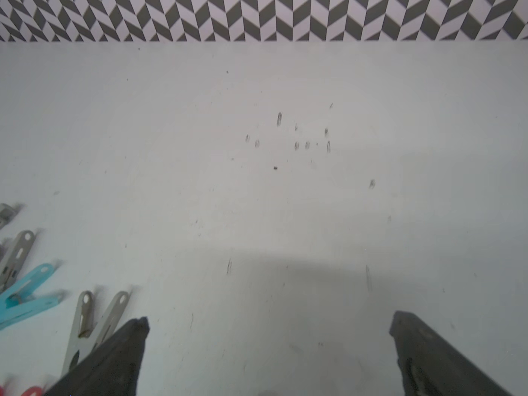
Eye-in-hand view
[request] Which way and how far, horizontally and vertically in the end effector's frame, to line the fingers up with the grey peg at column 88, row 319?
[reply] 4.4 inches to the left, 2.7 inches down
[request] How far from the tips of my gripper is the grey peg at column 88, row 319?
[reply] 5.5 inches
